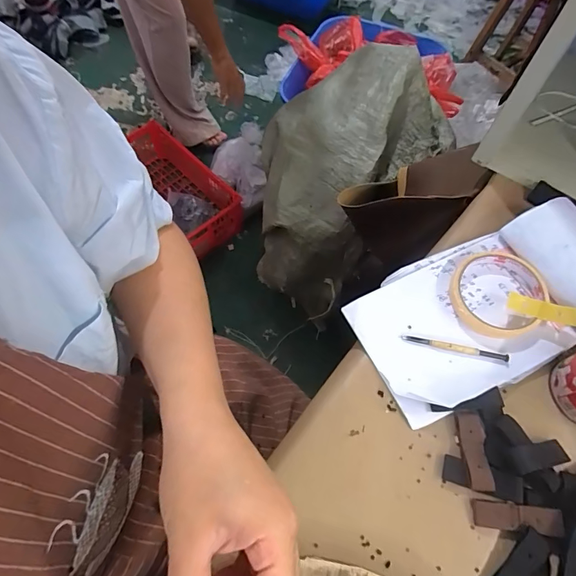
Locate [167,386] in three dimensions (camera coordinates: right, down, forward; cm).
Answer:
(-7.3, 5.9, 23.7)

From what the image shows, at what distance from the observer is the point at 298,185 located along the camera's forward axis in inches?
33.89

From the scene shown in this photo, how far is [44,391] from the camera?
21.4cm

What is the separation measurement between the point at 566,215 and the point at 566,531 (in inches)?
11.16

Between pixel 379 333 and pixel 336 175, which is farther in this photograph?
pixel 336 175

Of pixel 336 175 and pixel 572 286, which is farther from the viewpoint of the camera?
pixel 336 175

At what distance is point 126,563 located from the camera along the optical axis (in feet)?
1.01

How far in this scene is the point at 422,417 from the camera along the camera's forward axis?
1.117 ft

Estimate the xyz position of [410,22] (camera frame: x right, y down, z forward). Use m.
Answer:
(0.623, -1.347, 1.940)

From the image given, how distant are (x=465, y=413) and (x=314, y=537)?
0.534 ft

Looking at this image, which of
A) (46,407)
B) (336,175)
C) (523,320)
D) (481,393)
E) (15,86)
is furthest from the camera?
(336,175)

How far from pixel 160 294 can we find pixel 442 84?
1.42 m

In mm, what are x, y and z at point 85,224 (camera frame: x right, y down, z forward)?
(-124, -39, 238)

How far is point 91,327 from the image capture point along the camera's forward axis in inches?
9.37

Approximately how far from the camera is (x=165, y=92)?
50.29 inches

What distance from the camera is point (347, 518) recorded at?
12.14 inches

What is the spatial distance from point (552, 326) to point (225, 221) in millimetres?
1016

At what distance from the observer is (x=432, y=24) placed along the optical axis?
197.0 centimetres

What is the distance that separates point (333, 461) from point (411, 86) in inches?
32.66

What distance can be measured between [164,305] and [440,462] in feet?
0.85

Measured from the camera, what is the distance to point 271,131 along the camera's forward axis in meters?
0.95

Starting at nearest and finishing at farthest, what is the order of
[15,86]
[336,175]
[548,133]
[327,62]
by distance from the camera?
[15,86]
[548,133]
[336,175]
[327,62]

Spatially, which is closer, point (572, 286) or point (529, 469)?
point (529, 469)
